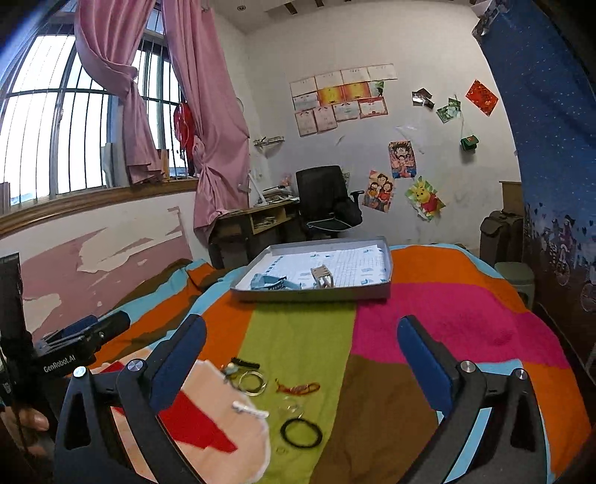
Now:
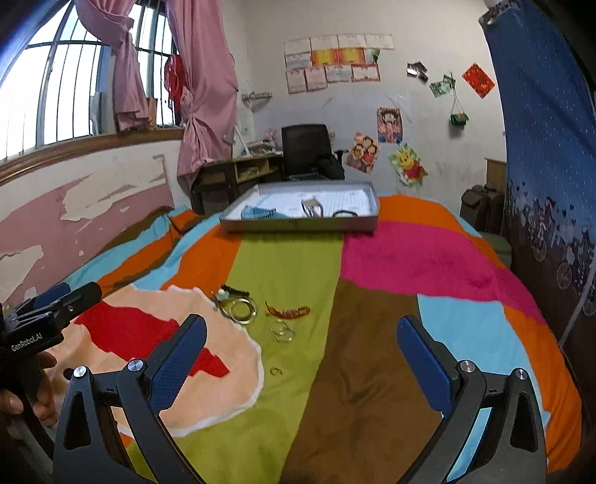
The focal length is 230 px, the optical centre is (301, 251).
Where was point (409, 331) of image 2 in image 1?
on the gripper
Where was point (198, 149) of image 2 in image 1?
[213, 200]
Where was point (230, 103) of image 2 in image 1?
[242, 150]
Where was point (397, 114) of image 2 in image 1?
[408, 147]
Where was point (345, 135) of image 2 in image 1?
[359, 173]
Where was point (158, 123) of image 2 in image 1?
[172, 174]
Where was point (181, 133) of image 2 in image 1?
[195, 183]
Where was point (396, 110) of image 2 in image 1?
[406, 142]
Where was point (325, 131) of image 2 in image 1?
[340, 173]
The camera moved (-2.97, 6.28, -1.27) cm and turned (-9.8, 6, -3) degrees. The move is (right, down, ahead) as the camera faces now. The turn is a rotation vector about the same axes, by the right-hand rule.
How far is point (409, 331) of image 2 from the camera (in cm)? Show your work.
Same point in image 1: it moves with the camera, so can't triangulate
Estimated depth: about 9.2 cm
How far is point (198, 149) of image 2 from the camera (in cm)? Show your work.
Same point in image 1: (213, 200)
Lens distortion: too large to triangulate
Estimated depth: about 131.5 cm
